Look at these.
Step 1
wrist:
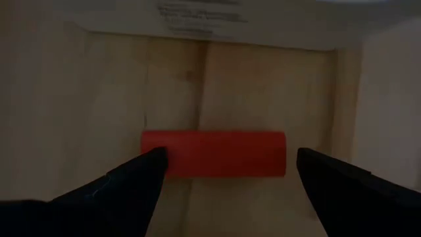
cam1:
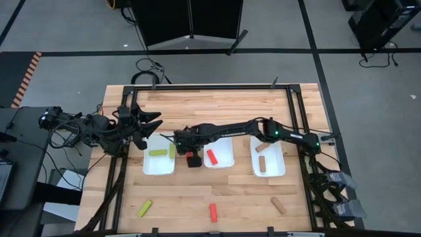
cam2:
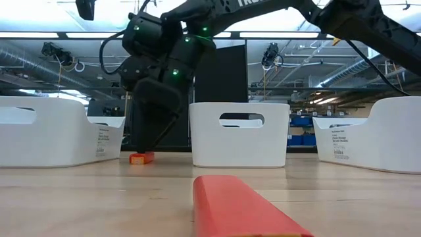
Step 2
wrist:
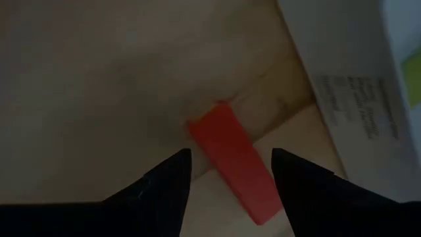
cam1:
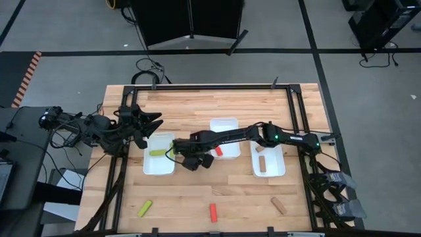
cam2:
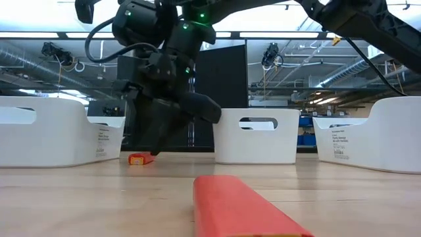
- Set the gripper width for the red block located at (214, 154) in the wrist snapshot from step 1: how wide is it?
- approximately 23 mm
